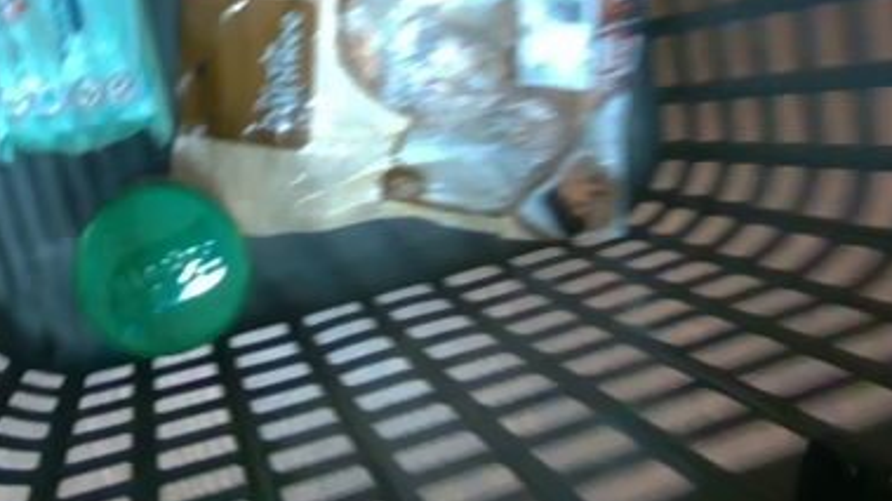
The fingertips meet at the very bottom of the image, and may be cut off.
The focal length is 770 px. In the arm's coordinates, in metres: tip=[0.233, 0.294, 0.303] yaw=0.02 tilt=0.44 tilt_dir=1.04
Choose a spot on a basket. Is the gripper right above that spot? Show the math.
Basket: at (486, 433)
Where the gripper would land: (202, 254)
Offset right in the image ~ 0.082 m
Offset up in the image ~ -0.049 m
Image right, in the arm's axes = (cos(yaw), sin(yaw)) = (cos(0.02), sin(0.02)) = (1.000, 0.020)
Image up, in the arm's axes = (-sin(yaw), cos(yaw)) = (-0.020, 1.000)
Move = offset right * image right + offset up * image up = 0.082 * (1.000, 0.020) + (-0.049) * (-0.020, 1.000) = (0.083, -0.047) m
Goal = tip + move = (0.233, 0.294) + (0.083, -0.047) = (0.316, 0.247) m
Length of the move = sqrt(0.083**2 + (-0.047)**2) = 0.095 m
Lined up (within 0.02 m)? 0.095 >= 0.02, so no
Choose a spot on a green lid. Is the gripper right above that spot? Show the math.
Green lid: at (161, 252)
Where the gripper would land: (202, 254)
Offset right in the image ~ -0.015 m
Offset up in the image ~ 0.001 m
Image right, in the arm's axes = (cos(yaw), sin(yaw)) = (cos(0.02), sin(0.02)) = (1.000, 0.020)
Image up, in the arm's axes = (-sin(yaw), cos(yaw)) = (-0.020, 1.000)
Move = offset right * image right + offset up * image up = -0.015 * (1.000, 0.020) + 0.001 * (-0.020, 1.000) = (-0.015, 0.001) m
Goal = tip + move = (0.233, 0.294) + (-0.015, 0.001) = (0.218, 0.295) m
Length of the move = sqrt((-0.015)**2 + 0.001**2) = 0.015 m
Lined up (within 0.02 m)? 0.015 < 0.02, so yes
